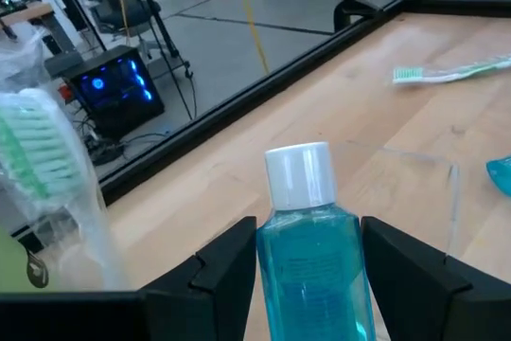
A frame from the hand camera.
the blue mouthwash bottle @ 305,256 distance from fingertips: 0.7 in.
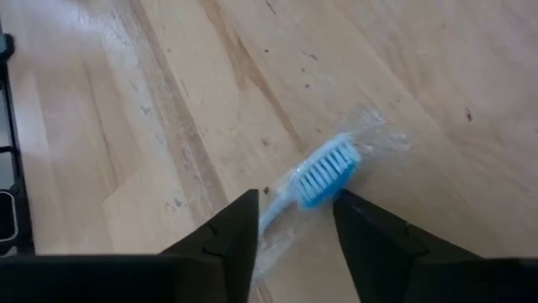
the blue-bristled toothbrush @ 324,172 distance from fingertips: 0.7 in.
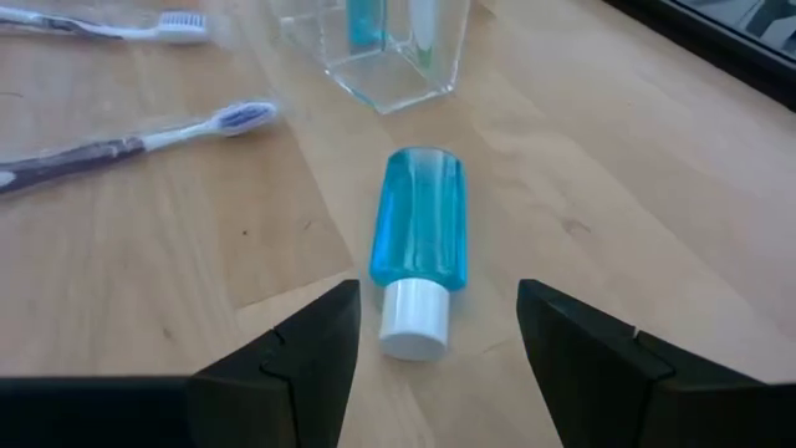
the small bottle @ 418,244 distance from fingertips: 1.3 in.
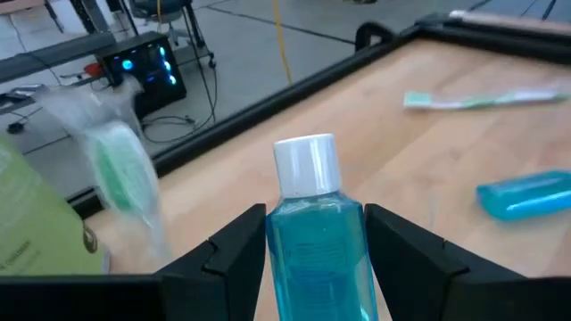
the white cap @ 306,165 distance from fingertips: 0.9 in.
